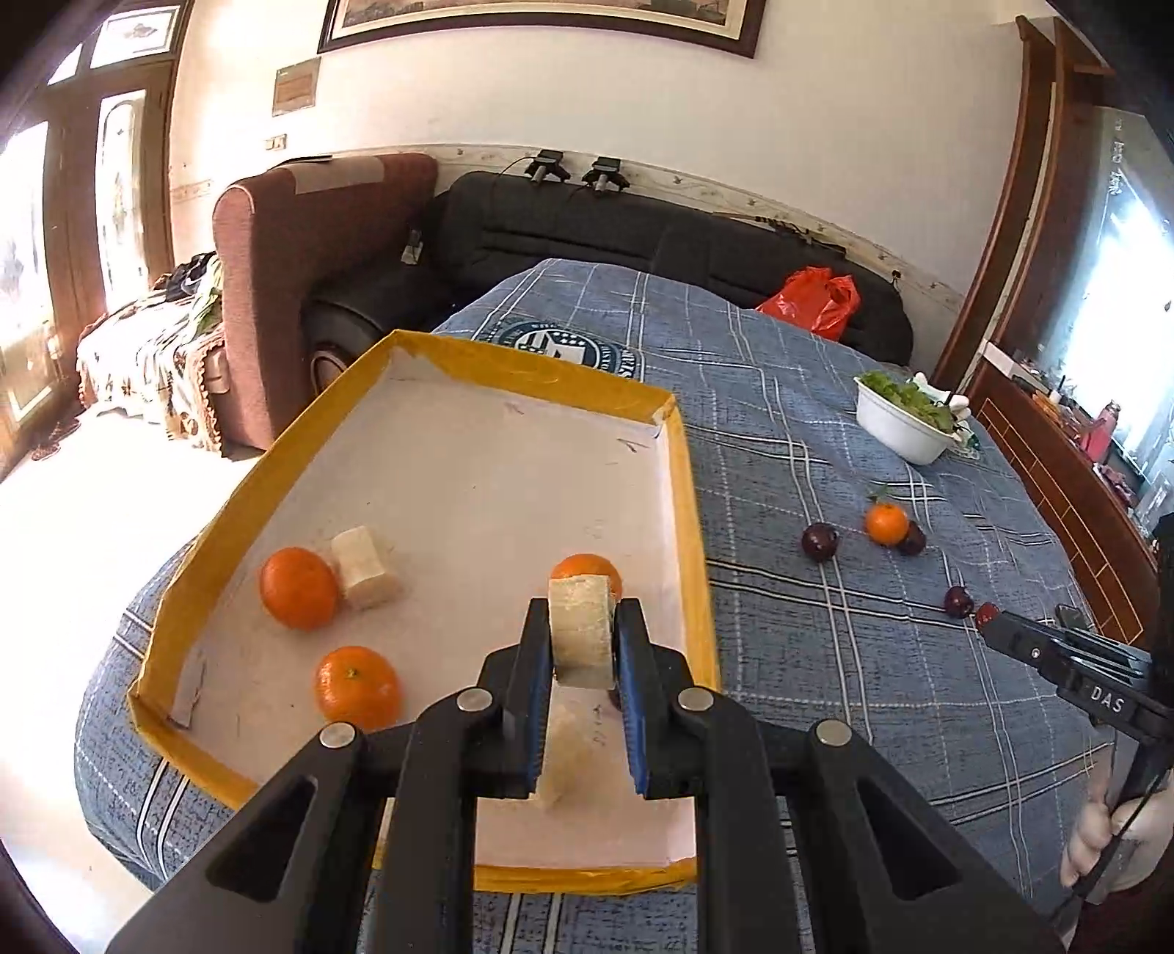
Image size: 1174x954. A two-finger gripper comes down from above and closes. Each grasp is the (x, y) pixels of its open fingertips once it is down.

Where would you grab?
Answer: [[772, 522], [853, 574]]

